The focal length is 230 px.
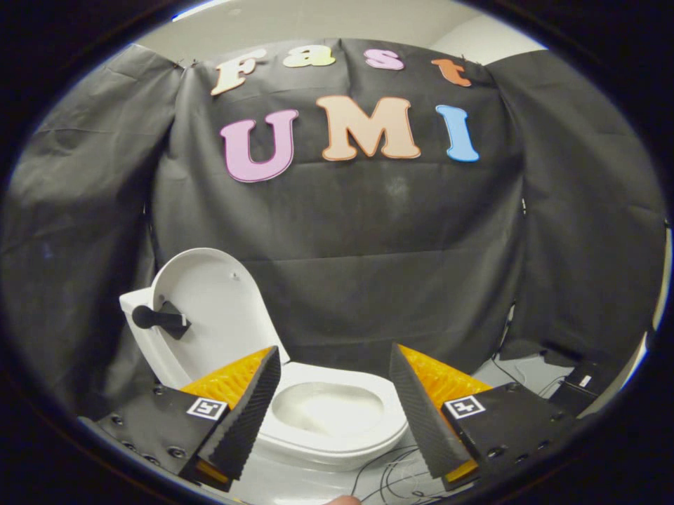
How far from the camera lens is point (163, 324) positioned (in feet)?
0.98

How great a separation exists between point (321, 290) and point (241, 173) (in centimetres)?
55.3

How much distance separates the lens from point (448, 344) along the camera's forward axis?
801 mm

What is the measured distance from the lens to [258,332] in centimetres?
60.0

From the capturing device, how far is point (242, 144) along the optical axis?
70.3 cm

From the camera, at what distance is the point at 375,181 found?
2.409ft

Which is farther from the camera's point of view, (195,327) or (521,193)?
(521,193)

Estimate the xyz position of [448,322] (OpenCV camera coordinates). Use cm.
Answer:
(44.6, 32.1, 80.5)

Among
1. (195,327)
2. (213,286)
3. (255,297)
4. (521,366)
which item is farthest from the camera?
(521,366)

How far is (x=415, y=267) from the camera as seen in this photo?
2.606ft

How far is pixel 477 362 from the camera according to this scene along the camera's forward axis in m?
0.82

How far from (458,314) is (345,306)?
18.31 inches

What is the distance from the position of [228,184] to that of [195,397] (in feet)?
2.71

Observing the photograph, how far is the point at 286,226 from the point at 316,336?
1.527ft

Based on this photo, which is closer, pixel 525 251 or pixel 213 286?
pixel 213 286

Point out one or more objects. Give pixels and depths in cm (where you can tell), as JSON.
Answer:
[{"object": "small dark box", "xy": [578, 388]}, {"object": "pale floor", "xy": [518, 372], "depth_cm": 68.7}]

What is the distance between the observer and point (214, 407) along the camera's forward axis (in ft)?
0.20

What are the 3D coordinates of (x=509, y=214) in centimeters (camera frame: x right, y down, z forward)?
(74.1, -19.7, 77.9)
